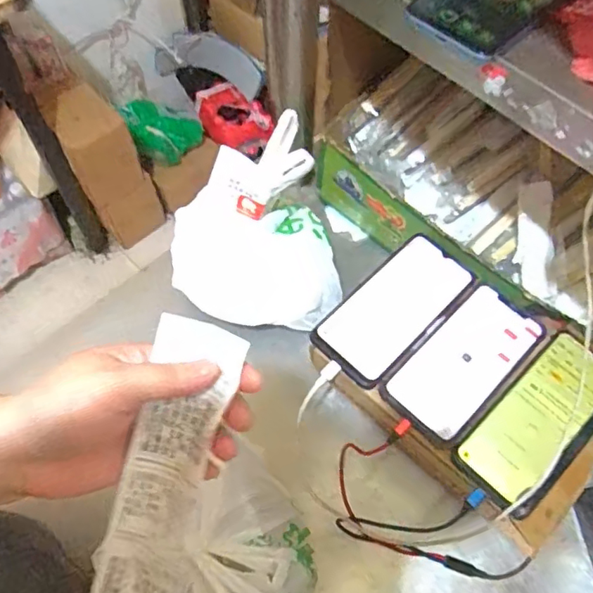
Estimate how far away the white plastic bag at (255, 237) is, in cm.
56.2
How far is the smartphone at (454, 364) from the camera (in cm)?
50.5
